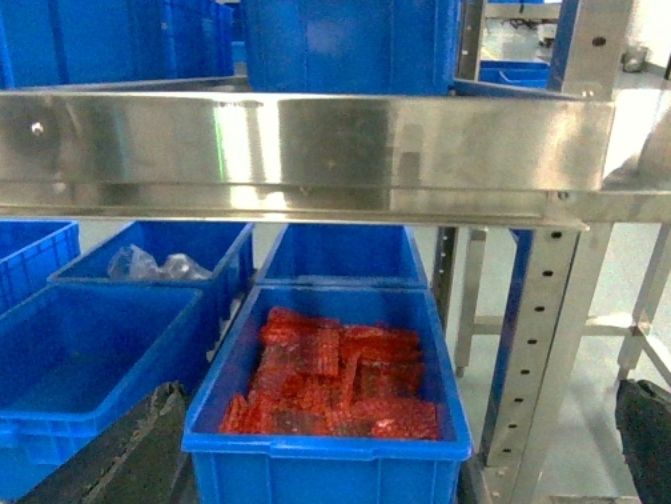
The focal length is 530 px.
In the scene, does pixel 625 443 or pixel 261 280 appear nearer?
pixel 625 443

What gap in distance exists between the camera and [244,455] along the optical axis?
2.041ft

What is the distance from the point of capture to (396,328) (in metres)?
1.05

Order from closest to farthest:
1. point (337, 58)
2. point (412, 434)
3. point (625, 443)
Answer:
point (625, 443) → point (412, 434) → point (337, 58)

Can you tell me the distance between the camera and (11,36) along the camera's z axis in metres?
0.50

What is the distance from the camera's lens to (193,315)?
0.98 m

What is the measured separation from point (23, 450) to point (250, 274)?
0.82 metres

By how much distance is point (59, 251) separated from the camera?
1437 mm

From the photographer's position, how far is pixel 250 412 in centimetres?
75.5

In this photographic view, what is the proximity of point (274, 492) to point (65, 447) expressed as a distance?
0.27 metres

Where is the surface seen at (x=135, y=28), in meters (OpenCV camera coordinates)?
(-0.282, -0.313, 0.777)

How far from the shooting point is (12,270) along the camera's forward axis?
124.5 cm

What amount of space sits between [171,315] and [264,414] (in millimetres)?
397

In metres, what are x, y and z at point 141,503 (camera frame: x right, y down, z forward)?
(-0.030, 0.039, 0.082)

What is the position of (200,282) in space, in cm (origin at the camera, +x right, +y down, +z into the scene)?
(-26.9, 6.1, 107.1)

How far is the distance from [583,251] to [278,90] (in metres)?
0.52

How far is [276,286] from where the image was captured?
3.449 feet

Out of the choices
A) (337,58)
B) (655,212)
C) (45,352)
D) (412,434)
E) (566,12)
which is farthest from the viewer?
(45,352)

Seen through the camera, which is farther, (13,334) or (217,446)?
(13,334)

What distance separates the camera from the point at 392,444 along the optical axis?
1.997 feet

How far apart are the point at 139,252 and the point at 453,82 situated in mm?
827

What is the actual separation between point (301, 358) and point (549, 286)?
46.1 cm

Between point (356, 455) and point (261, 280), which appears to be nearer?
point (356, 455)
